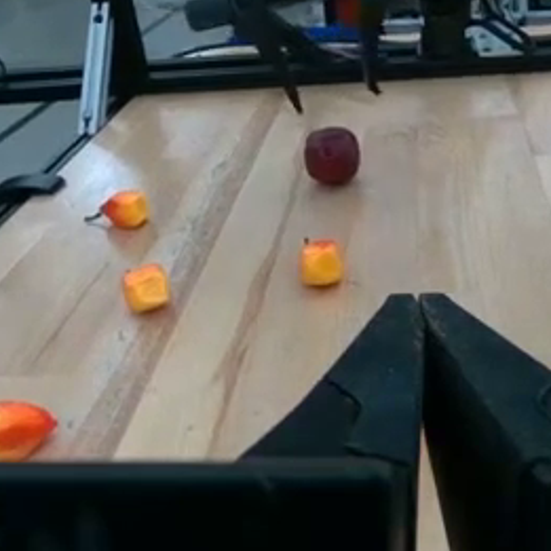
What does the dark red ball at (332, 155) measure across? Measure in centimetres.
4.2 centimetres.

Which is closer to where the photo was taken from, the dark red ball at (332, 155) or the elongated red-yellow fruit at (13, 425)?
The elongated red-yellow fruit.

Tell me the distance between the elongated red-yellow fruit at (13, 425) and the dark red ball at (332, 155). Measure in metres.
0.288 metres.

